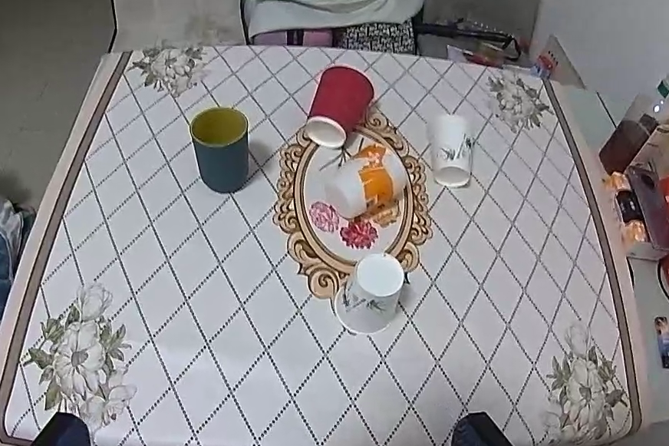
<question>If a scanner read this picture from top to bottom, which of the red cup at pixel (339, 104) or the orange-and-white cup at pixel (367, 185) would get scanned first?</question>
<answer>the red cup</answer>
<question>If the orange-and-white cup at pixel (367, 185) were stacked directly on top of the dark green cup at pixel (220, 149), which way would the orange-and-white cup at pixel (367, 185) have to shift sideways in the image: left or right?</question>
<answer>left</answer>
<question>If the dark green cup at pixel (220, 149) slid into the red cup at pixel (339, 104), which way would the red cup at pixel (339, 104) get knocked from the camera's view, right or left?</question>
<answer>right</answer>
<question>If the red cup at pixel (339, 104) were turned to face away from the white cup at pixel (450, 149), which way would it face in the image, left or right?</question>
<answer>left</answer>
